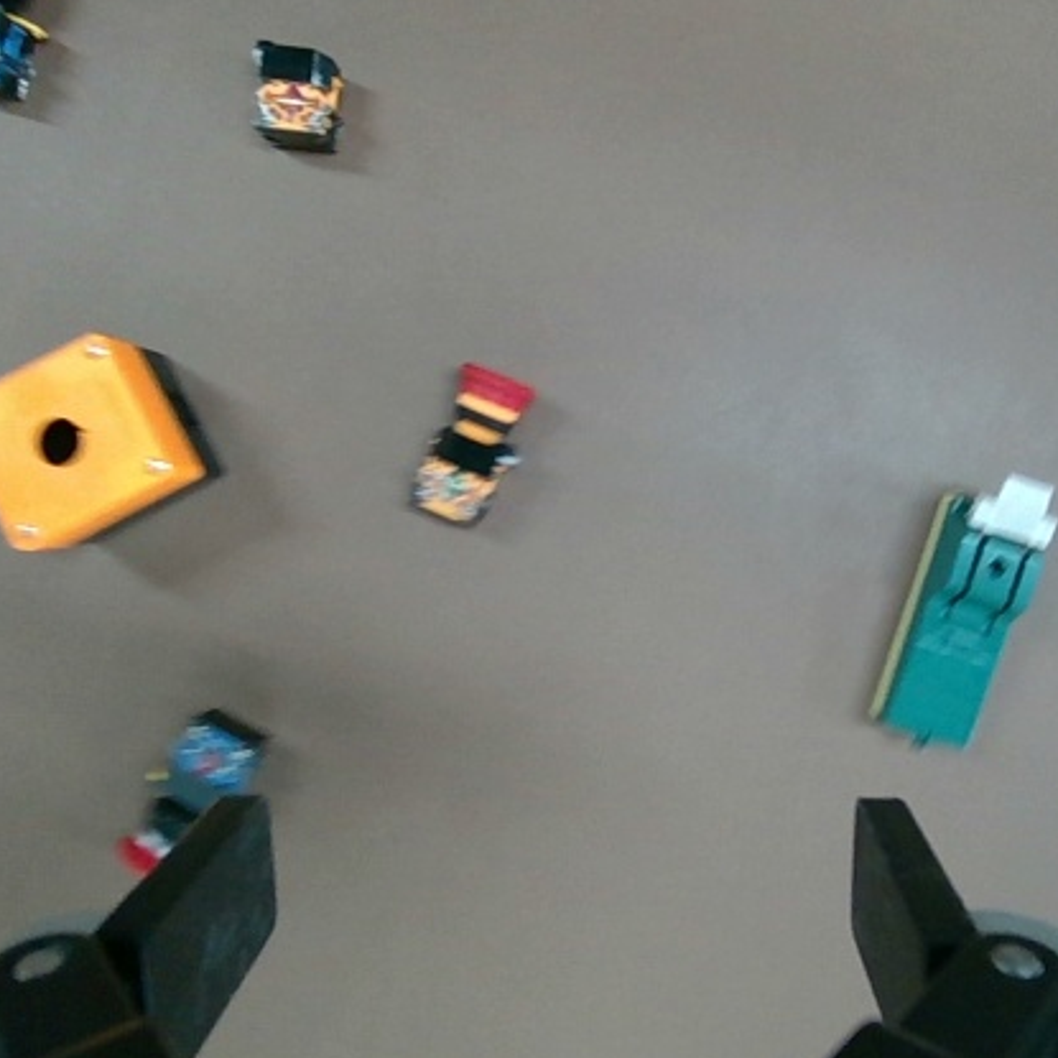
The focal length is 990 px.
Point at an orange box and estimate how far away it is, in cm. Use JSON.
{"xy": [85, 437], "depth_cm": 43.6}
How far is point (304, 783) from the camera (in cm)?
50.2
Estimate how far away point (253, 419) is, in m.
0.499
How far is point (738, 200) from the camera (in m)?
0.506
